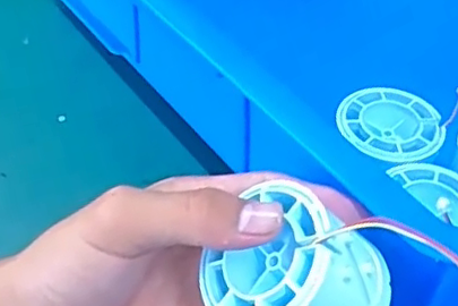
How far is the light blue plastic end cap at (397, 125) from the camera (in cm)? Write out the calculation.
Endpoints: (338, 107), (443, 142)
Physical size ~ 5.8 cm
Size in the image = sqrt((443 - 338)**2 + (142 - 107)**2) = 111 px
Focal length ~ 670 px
Distance = focal length * physical size / size in the image = 670 * 5.8 / 111 = 35.0 cm
